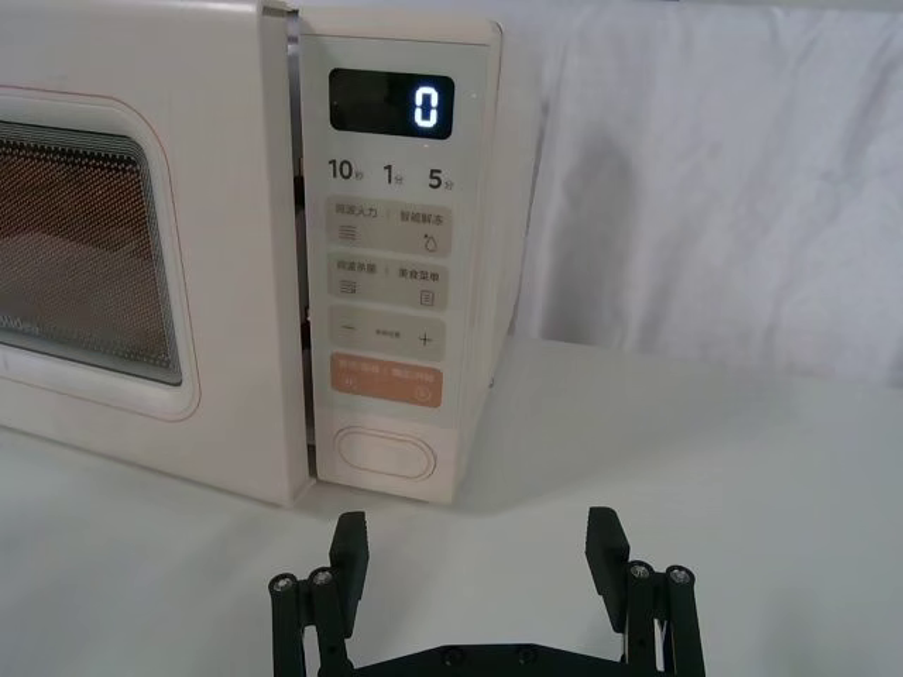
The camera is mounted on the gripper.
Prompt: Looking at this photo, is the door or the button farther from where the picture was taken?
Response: The button.

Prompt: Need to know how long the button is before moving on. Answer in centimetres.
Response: 5.7 cm.

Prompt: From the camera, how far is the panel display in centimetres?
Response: 22.3 cm.

